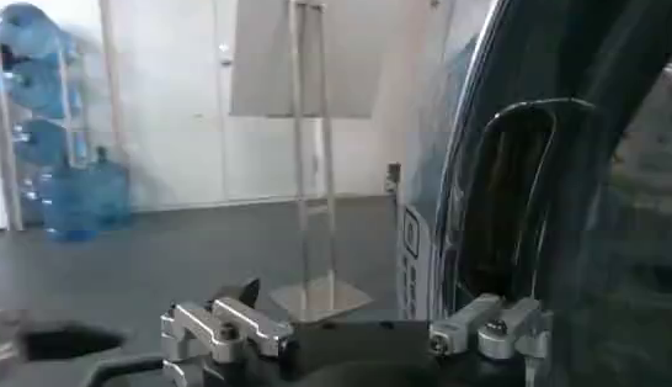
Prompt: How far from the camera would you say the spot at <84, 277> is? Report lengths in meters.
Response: 1.77

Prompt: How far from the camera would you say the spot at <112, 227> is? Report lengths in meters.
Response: 2.58

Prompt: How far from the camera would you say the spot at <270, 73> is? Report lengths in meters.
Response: 1.30

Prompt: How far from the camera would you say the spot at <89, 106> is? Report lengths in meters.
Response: 2.66

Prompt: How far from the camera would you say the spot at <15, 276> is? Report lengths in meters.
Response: 1.79

